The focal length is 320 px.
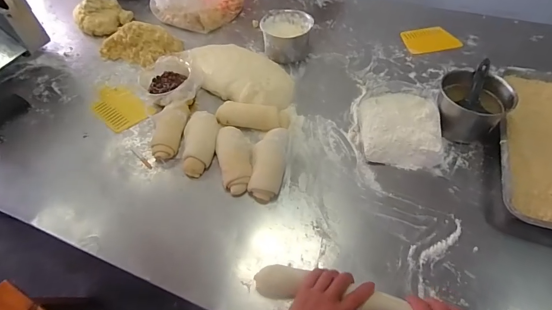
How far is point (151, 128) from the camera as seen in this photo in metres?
0.838

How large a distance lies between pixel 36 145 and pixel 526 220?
1.111 metres

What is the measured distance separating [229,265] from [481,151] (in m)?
0.631

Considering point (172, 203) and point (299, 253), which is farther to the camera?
point (172, 203)

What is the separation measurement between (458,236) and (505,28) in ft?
2.872

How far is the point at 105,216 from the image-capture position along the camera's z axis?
0.673 meters

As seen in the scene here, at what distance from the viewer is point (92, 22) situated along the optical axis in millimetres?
1110

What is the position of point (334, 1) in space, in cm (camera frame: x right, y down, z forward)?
(21.6, -57.1, 122.3)

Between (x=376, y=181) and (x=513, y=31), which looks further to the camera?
(x=513, y=31)

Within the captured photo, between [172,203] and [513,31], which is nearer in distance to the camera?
[172,203]

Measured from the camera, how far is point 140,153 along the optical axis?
77.8 centimetres

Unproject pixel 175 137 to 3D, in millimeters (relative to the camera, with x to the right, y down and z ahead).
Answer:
(-248, -41, 777)

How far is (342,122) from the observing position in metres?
0.820

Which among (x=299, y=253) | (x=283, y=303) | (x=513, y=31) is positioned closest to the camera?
(x=283, y=303)

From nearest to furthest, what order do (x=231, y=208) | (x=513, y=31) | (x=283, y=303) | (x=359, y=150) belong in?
(x=283, y=303), (x=231, y=208), (x=359, y=150), (x=513, y=31)

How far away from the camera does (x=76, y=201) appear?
2.271 ft

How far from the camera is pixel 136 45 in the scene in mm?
995

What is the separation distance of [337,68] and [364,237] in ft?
1.771

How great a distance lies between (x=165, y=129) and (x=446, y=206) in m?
0.654

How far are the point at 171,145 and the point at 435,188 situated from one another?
607 millimetres

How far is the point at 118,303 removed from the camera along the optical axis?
51.92 inches

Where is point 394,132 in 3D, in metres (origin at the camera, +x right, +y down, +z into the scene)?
(0.271, -0.050, 0.743)

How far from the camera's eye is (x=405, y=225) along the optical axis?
0.639 meters
